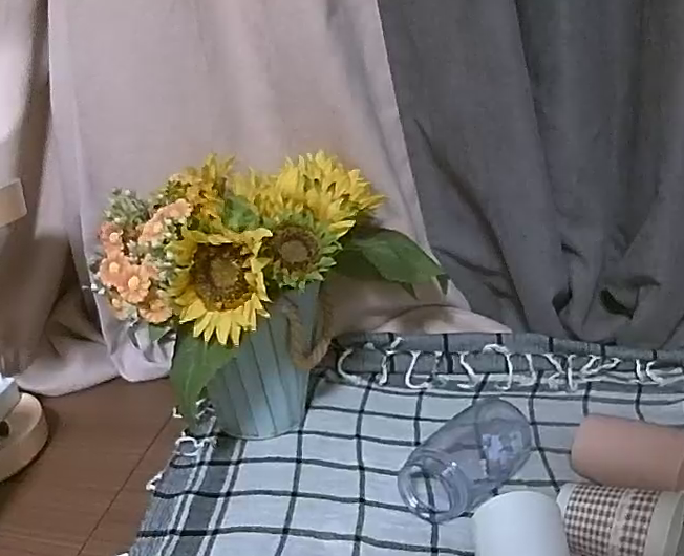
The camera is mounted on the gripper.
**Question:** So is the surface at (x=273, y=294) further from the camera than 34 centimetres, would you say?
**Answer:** Yes.

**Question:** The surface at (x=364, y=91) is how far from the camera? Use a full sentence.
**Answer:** Seen from the camera, the surface at (x=364, y=91) lies at a depth of 67.1 centimetres.

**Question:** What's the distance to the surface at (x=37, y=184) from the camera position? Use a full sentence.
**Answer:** The surface at (x=37, y=184) lies at roughly 74.8 centimetres from the camera.

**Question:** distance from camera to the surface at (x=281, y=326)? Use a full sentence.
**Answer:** The surface at (x=281, y=326) lies at roughly 58.2 centimetres from the camera.

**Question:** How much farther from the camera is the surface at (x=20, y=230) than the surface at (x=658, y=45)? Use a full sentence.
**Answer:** The surface at (x=20, y=230) sits deeper in the scene than the surface at (x=658, y=45), by 18.7 centimetres.

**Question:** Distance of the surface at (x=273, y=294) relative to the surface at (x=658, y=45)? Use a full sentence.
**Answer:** The vector from the surface at (x=658, y=45) to the surface at (x=273, y=294) has a length of 44.8 centimetres.

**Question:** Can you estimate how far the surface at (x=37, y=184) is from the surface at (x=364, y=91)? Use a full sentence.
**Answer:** Measured in 3D, the distance from the surface at (x=364, y=91) to the surface at (x=37, y=184) is 41.6 centimetres.

